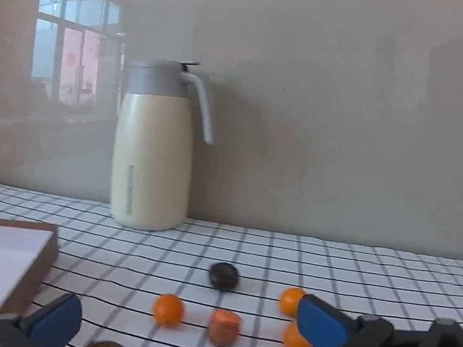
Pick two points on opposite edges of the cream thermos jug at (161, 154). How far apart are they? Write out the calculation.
True size ≈ 26.7 cm
Edges: (153, 229), (173, 61)
Size in pixels = √((173 - 153)² + (229 - 61)²) = 169 px
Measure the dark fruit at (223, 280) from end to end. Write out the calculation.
True size ≈ 3.4 cm
Edges: (223, 262), (223, 291)
Size in pixels = 291 - 262 = 29 px
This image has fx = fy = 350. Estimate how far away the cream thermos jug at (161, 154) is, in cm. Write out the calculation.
Distance = focal length · true size / size in pixels = 350 · 26.7 / 169 = 55.3 cm
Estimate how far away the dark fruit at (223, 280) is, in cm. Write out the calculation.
Distance = focal length · true size / size in pixels = 350 · 3.4 / 29 = 41.0 cm
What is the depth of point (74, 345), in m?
0.286
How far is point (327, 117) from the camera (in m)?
0.551
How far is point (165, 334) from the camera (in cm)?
32.0
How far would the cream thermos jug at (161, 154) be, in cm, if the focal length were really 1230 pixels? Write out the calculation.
Distance = focal length · true size / size in pixels = 1230 · 26.7 / 169 = 194.3 cm
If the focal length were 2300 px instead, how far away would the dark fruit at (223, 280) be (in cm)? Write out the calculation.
Distance = focal length · true size / size in pixels = 2300 · 3.4 / 29 = 269.7 cm
